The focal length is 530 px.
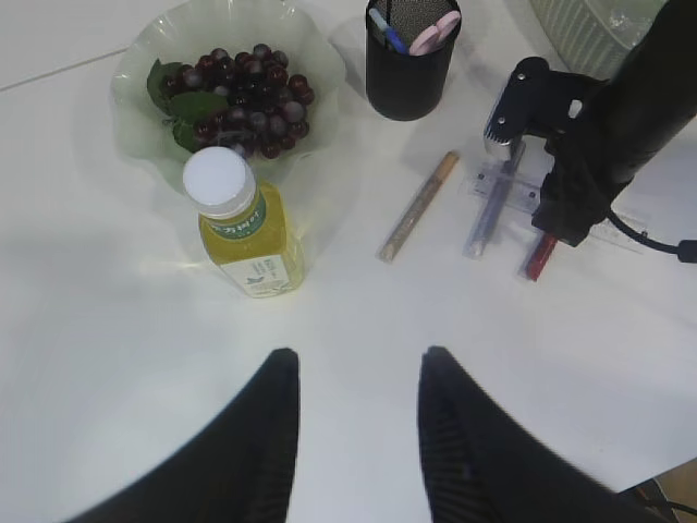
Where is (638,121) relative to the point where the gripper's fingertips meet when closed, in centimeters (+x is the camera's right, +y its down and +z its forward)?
(16.6, -10.3, 19.4)

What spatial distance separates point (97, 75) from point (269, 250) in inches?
13.47

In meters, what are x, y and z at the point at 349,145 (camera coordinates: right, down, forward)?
(0.000, -0.100, 0.544)

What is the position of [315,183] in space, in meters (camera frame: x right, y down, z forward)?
(-0.033, -0.060, 0.531)

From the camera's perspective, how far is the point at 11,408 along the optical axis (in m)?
0.470

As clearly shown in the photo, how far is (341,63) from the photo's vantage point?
0.509 meters

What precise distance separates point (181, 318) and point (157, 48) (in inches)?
10.29

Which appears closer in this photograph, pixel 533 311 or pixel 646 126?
pixel 646 126

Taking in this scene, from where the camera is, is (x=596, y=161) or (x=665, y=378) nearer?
(x=596, y=161)

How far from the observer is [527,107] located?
0.381 meters

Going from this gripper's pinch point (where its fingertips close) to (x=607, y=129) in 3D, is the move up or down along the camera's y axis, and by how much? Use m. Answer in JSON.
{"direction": "up", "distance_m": 0.103}

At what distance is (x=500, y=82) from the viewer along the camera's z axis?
562 mm

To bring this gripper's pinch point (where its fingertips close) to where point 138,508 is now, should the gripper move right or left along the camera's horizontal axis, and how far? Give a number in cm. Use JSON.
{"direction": "left", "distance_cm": 2.7}

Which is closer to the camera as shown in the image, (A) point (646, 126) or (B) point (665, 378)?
(A) point (646, 126)

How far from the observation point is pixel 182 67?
0.524 meters

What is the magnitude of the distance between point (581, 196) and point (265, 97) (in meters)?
0.290

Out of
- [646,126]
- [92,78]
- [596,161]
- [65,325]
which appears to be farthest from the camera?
[92,78]

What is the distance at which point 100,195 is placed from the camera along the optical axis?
20.88 inches

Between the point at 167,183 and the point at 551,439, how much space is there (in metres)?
0.424

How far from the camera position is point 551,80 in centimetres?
37.5

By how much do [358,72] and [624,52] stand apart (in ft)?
0.820

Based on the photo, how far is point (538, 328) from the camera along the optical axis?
48.3 cm

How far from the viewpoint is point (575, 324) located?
48.4cm

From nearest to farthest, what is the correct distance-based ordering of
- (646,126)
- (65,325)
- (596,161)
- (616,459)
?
(646,126) → (596,161) → (616,459) → (65,325)

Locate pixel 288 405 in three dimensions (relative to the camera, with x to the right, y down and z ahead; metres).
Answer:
(-0.011, 0.031, 0.102)

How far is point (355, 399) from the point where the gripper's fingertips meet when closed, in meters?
0.362

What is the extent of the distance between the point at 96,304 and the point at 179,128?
0.595ft
